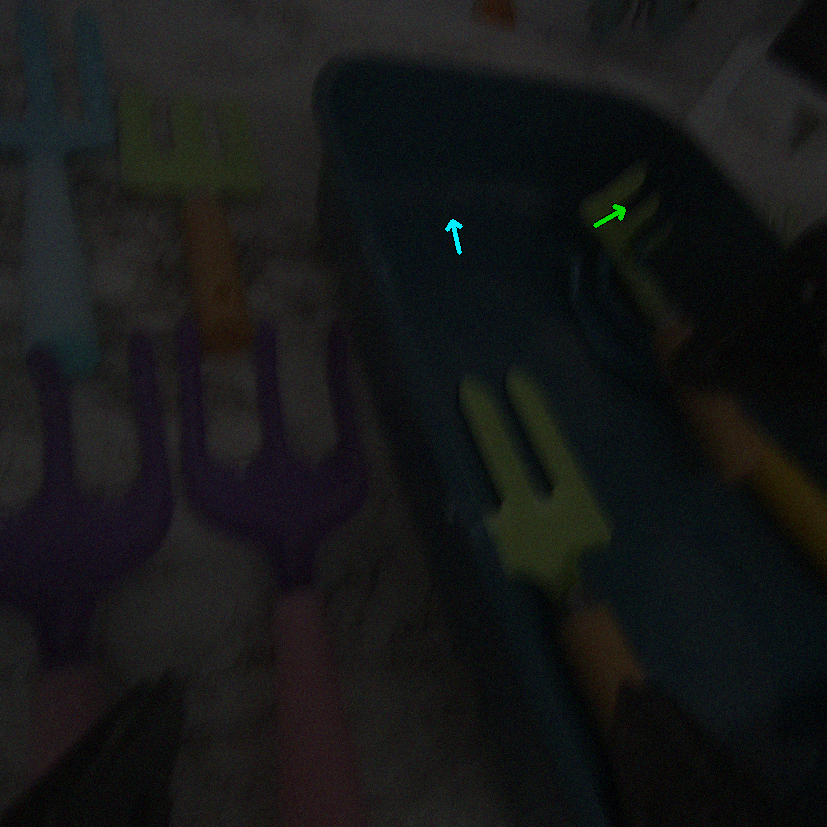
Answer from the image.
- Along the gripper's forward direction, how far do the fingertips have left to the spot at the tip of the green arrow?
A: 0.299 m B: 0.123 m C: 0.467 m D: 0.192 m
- A: 0.299 m
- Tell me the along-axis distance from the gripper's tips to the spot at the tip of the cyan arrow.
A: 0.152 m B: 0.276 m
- B: 0.276 m
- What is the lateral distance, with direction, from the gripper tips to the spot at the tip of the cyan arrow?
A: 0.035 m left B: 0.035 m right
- B: 0.035 m right
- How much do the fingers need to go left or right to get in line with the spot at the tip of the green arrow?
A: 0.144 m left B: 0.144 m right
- B: 0.144 m right
